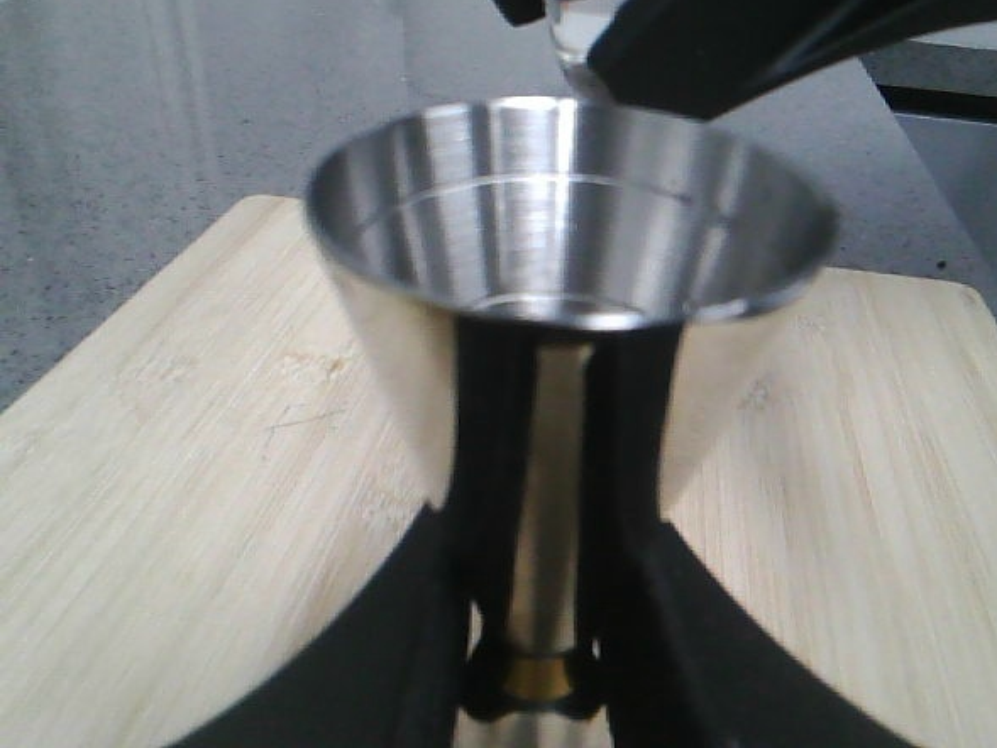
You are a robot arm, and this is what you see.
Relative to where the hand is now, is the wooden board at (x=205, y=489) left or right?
left
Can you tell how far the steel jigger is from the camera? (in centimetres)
9.9 centimetres
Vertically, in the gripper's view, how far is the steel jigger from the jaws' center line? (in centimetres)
up by 4.1 centimetres
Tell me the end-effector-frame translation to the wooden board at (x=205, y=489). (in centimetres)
left by 7.8 centimetres, down by 3.7 centimetres and forward by 7.4 centimetres
